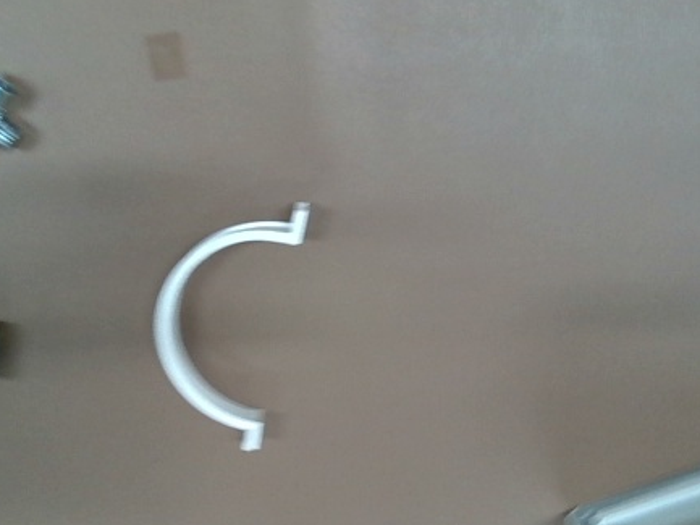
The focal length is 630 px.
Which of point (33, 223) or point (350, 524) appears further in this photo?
point (350, 524)

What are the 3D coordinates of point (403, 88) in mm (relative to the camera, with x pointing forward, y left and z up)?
(445, -36, 120)

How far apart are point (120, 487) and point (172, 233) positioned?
0.228 meters

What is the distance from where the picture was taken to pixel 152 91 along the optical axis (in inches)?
17.14

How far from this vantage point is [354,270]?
47.5cm

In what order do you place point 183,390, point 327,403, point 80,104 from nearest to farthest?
point 80,104
point 183,390
point 327,403

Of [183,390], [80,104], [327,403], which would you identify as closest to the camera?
[80,104]

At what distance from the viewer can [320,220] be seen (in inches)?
18.29

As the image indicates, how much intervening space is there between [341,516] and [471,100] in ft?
1.155

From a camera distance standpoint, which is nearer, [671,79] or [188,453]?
[671,79]

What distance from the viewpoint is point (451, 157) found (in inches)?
18.07

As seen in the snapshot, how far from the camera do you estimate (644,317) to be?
49.8 centimetres

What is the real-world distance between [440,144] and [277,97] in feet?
0.392

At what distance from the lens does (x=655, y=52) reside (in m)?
0.450

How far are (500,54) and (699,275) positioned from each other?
228 mm

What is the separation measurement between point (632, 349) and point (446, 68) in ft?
0.861

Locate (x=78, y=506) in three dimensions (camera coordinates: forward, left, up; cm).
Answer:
(51.1, 23.5, -21.0)

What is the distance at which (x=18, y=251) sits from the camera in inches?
17.97

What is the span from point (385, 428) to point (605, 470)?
7.57 inches

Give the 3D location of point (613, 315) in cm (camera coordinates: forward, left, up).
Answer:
(49.6, -20.4, -4.2)

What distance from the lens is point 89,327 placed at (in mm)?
474

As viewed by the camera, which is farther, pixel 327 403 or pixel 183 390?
pixel 327 403

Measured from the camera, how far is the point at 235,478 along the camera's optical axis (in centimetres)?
51.3
